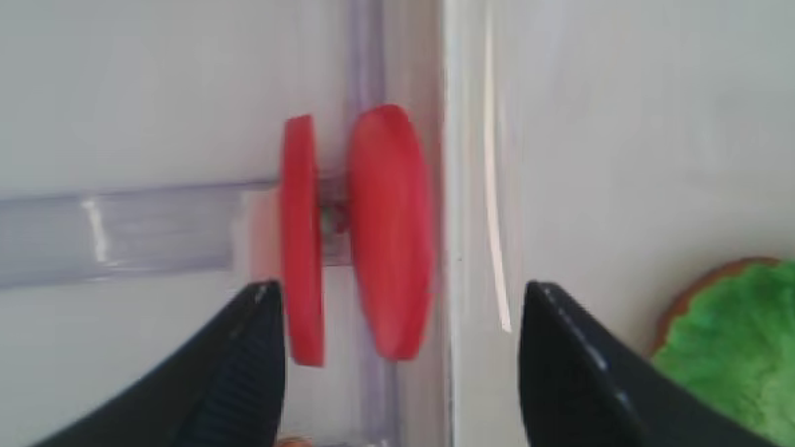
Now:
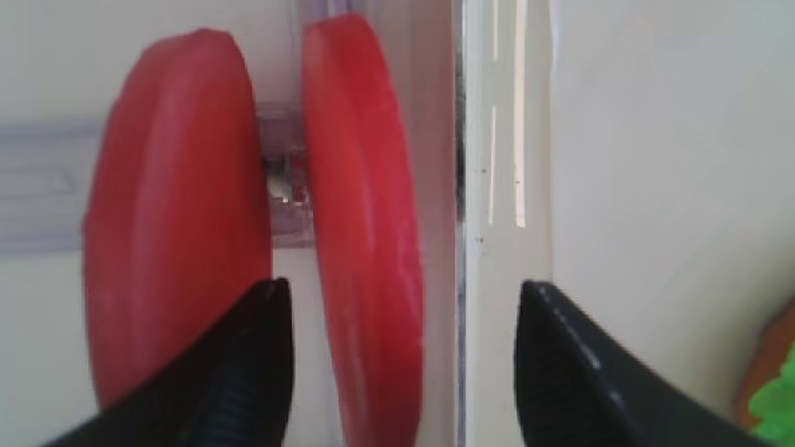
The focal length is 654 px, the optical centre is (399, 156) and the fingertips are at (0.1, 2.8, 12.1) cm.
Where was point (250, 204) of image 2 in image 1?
[313, 236]
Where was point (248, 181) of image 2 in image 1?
[312, 220]
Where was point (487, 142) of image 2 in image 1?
[464, 192]
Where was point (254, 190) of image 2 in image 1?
[314, 227]
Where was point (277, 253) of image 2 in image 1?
[325, 270]
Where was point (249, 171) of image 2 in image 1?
[313, 214]
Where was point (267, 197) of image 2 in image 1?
[320, 232]
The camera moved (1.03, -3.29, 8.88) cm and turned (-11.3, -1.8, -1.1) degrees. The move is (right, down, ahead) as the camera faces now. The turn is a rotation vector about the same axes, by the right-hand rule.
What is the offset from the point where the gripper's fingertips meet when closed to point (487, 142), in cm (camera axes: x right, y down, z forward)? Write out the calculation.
In image 1: (464, 192)
Lens distortion: small
Without the rotation = (464, 192) rotated by (11.3, 1.8, 1.1) degrees = (486, 64)
Shift in y = 64 - 142 = -78 px
Pixels from centre = 64 - 156 = -92 px
Depth = (focal length · move down - pixels from centre · move ahead) / shift = (654 · (-3.29) - (-92) · 8.88) / (-78) = (-2151.66 - (-816.96)) / (-78) = -1334.7 / (-78) = 17.1 cm
Right of the camera = (x - centre x) · depth / focal length = (487 - 399) · 17.1 / 654 = 2.3 cm
Down from the camera = (y - centre y) · depth / focal length = (142 - 156) · 17.1 / 654 = -0.4 cm
From the fingertips = (right, down, depth) - fingertips = (2.3, -0.4, 17.1) - (0.1, 2.8, 12.1) = (2.2, -3.2, 5.0) cm
Would closing now pinch that exact spot? no
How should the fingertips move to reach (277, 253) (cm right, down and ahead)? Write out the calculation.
In image 1: (325, 270)
Lens distortion: small
Without the rotation = (325, 270) rotated by (11.3, 1.8, 1.1) degrees = (346, 139)
Shift in y = 139 - 253 = -114 px
Pixels from centre = 139 - 156 = -17 px
Depth = (focal length · move down - pixels from centre · move ahead) / shift = (654 · (-3.29) - (-17) · 8.88) / (-114) = (-2151.66 - (-150.96)) / (-114) = -2000.7 / (-114) = 17.6 cm
Right of the camera = (x - centre x) · depth / focal length = (277 - 399) · 17.6 / 654 = -3.3 cm
Down from the camera = (y - centre y) · depth / focal length = (253 - 156) · 17.6 / 654 = 2.6 cm
From the fingertips = (right, down, depth) - fingertips = (-3.3, 2.6, 17.6) - (0.1, 2.8, 12.1) = (-3.4, -0.2, 5.5) cm
Would closing now pinch that exact spot? no
